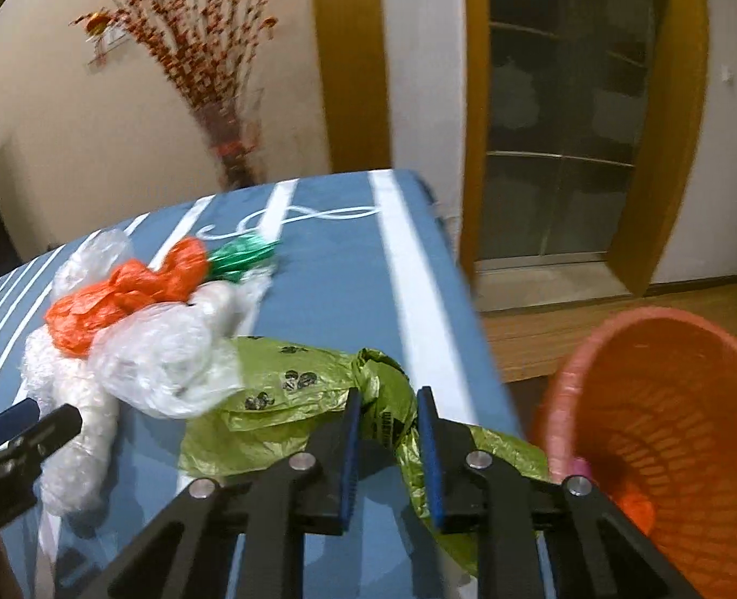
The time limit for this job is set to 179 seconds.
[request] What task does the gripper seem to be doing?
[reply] It seems to be clearing crumpled bags off the table, likely into the basket.
[request] In terms of distance to the camera, which is greater: the orange bag located at (121, 297) or the green bag located at (306, 397)?
[reply] the orange bag
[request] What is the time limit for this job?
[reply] 179 seconds
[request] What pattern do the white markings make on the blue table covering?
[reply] Stripes
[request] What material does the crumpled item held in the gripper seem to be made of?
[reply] Plastic
[request] Report the depth value at the surface at (443, 443). In centimeters, please.
[reply] 8.5 cm
[request] Going by depth from the camera, is the surface at (442, 59) the nearer one relative to the surface at (569, 254)? True or false?
[reply] true
